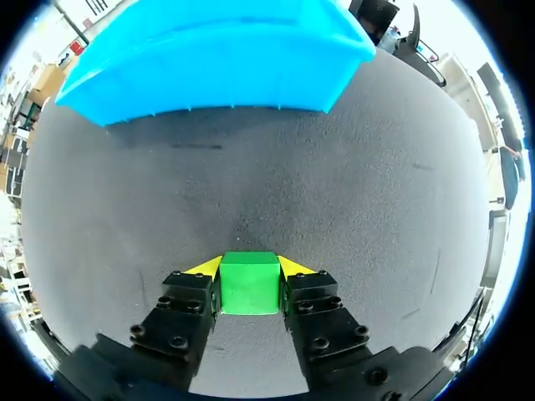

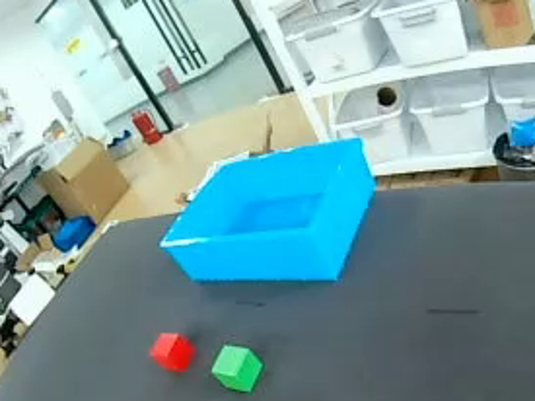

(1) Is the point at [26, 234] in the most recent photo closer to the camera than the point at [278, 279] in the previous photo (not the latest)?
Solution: no
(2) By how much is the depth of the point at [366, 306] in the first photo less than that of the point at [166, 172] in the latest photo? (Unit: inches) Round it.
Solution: 129 in
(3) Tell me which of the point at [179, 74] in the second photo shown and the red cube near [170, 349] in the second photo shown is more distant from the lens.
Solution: the point at [179, 74] in the second photo shown
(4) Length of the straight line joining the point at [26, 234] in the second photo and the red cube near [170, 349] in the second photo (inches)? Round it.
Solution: 160 in
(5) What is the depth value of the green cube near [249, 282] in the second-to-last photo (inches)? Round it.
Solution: 3 in
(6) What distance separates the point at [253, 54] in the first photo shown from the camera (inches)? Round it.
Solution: 3 in
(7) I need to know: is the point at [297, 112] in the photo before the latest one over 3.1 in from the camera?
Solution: yes
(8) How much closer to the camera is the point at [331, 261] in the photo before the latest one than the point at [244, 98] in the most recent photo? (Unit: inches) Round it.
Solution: 150 in
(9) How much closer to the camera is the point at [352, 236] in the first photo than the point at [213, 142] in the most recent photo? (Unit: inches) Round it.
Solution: 128 in
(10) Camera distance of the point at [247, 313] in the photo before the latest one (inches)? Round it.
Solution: 3 in
